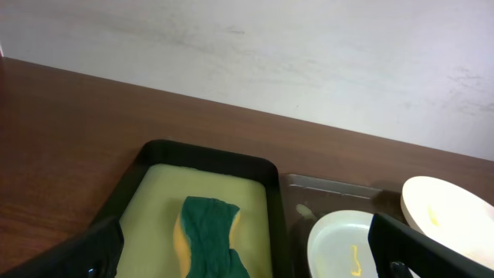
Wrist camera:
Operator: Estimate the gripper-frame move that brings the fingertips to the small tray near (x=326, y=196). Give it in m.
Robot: 0.126 to the right, 0.183 down, 0.246 forward
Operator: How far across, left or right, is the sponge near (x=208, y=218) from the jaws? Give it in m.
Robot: 0.041 to the left
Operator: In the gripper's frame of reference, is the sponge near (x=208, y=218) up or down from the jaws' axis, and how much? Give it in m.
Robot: 0.123 down
